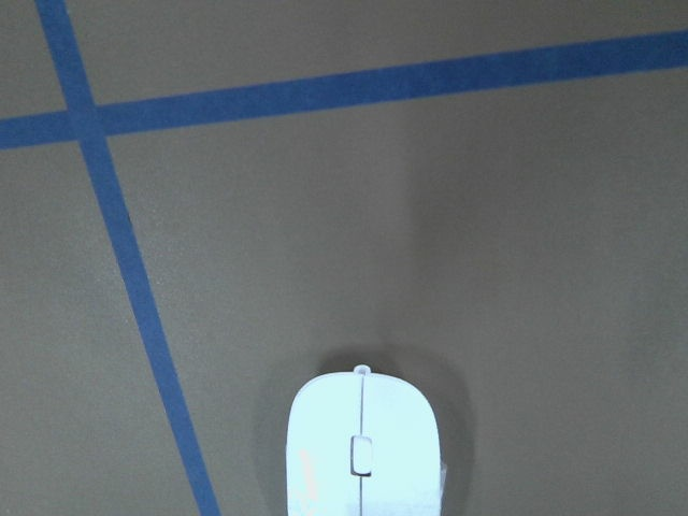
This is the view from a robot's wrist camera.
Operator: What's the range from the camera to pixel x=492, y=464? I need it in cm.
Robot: 19.9 centimeters
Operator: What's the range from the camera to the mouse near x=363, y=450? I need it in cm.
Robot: 16.7 centimeters
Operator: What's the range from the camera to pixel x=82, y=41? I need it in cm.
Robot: 14.7 centimeters
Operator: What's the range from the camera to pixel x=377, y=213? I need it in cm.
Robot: 15.8 centimeters
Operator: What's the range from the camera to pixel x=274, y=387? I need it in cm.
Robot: 19.3 centimeters
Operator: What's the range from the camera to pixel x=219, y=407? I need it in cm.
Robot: 20.1 centimeters
